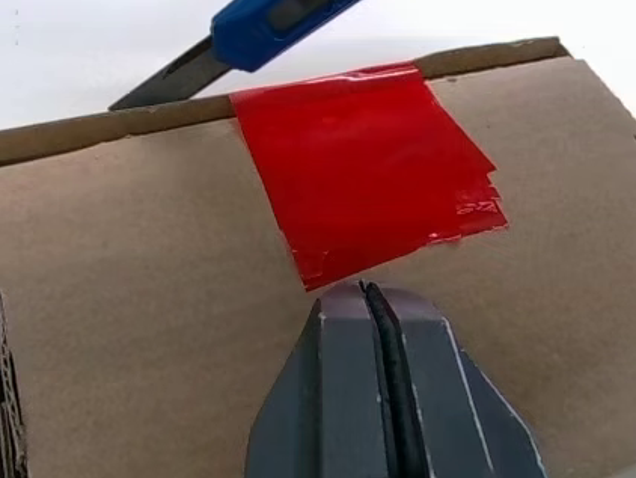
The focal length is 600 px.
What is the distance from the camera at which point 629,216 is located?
12.7 cm

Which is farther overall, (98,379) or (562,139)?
(562,139)

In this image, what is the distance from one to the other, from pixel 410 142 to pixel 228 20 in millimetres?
47

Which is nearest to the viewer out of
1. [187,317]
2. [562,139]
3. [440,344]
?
[440,344]

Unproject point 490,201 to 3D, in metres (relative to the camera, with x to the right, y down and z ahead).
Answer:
(0.036, -0.008, 0.126)

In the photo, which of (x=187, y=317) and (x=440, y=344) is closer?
(x=440, y=344)

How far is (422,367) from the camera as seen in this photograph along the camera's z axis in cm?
6.8

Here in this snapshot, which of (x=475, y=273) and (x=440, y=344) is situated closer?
(x=440, y=344)

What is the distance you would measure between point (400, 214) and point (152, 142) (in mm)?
53

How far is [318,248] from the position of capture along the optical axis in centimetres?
11.2

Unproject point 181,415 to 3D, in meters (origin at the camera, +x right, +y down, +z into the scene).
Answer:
(-0.021, 0.027, 0.091)

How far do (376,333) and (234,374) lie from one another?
0.031 m

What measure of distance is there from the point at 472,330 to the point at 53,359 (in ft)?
0.231

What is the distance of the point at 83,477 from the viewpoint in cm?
8.4

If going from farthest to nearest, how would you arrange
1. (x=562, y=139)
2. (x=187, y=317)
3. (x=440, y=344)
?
(x=562, y=139)
(x=187, y=317)
(x=440, y=344)

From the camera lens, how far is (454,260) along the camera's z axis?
11.4cm

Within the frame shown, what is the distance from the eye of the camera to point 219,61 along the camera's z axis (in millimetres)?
130

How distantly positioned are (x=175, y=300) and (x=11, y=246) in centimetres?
3.2

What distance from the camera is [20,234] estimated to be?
10.9 centimetres

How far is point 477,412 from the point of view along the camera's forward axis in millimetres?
63

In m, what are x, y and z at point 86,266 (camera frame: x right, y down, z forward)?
(-0.041, 0.005, 0.106)

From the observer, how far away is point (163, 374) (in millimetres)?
95

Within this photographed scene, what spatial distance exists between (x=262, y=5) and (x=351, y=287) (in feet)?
0.187
